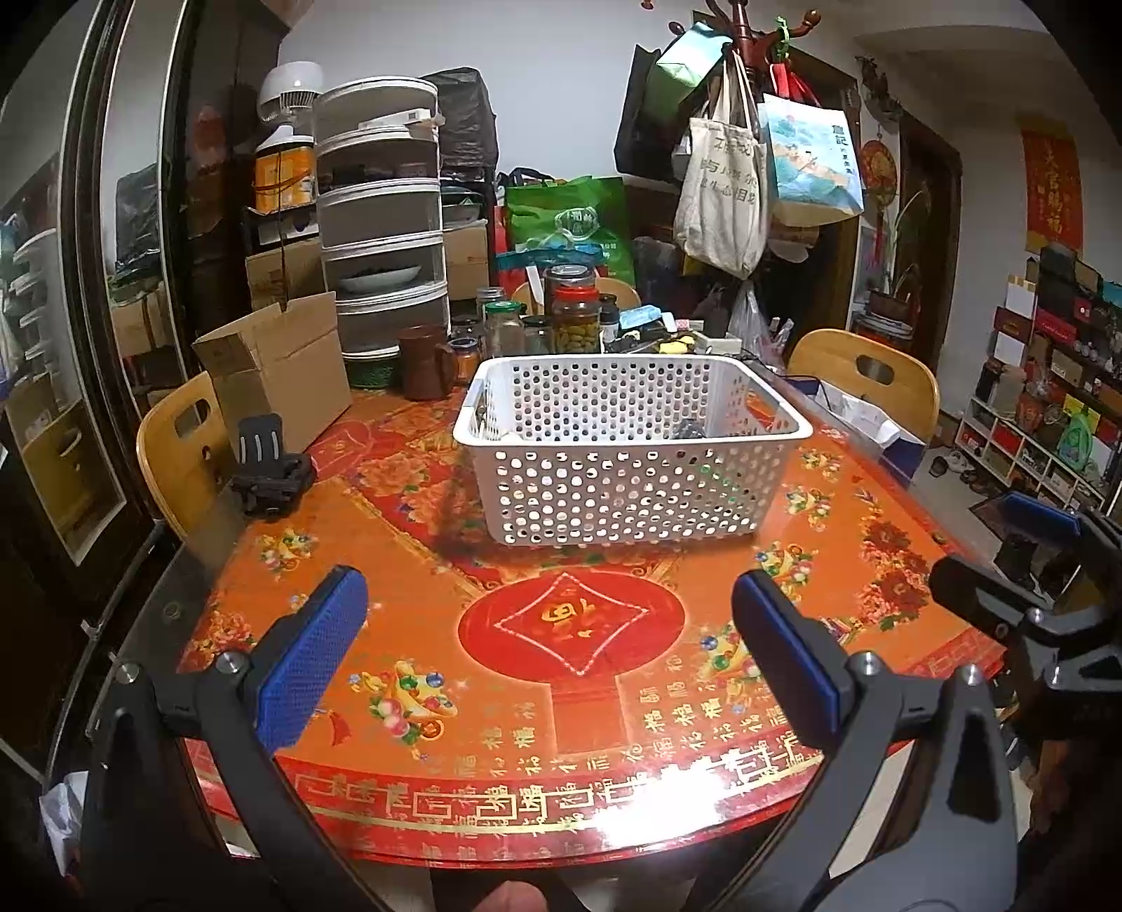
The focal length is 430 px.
**Question:** Suppose a sound pulse were emitted from the camera. Which would it hit sooner, the black clamp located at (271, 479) or the brown mug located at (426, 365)?
**Answer:** The black clamp.

**Question:** Would it be a mistake to say the brown mug is farther from the camera than the black clamp?
**Answer:** No.

**Question:** Compared with the spot now at the image centre, does the cardboard box located at (274, 359) slip out of the picture later or earlier when the camera turns right?
**Answer:** Earlier.

